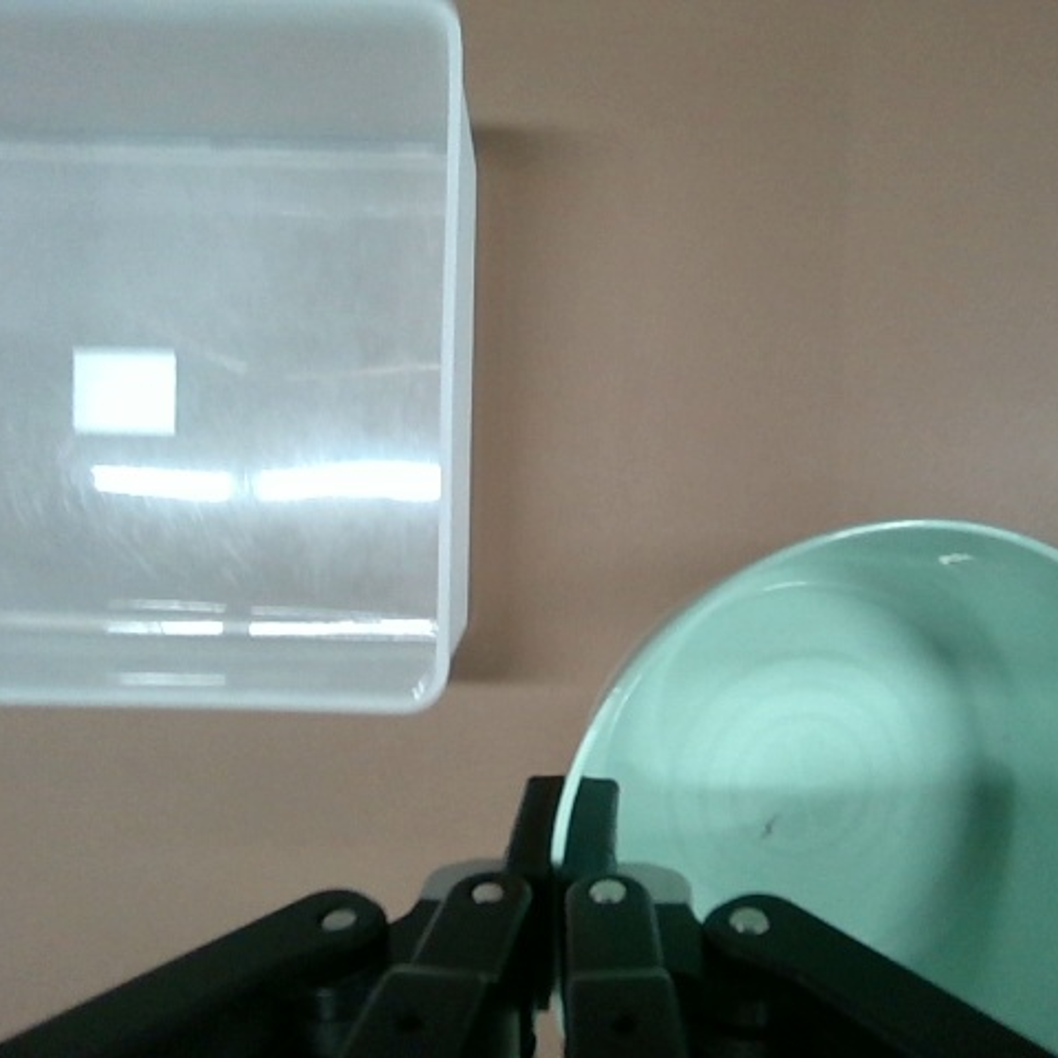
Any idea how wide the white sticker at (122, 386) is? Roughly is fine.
approx. 2 in

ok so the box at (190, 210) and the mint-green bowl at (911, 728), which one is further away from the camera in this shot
the box

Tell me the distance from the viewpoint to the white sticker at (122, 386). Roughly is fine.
approx. 15 in

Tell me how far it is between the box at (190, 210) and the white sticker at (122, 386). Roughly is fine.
approx. 3 in

